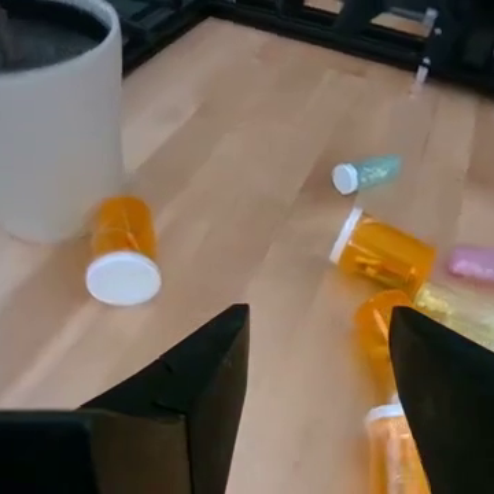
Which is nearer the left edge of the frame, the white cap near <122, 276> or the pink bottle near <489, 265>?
the white cap
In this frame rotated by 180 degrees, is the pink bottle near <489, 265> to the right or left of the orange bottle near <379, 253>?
left
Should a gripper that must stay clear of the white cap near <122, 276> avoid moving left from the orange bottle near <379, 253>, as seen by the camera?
yes
